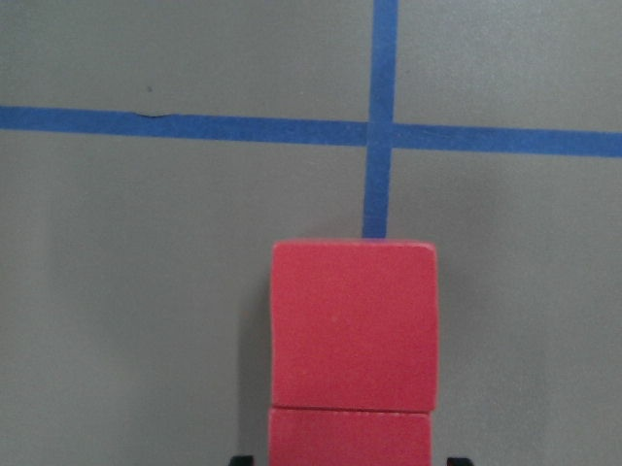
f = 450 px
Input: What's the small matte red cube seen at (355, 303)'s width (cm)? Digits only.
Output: 5.0
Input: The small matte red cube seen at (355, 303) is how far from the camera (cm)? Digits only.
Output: 13.6
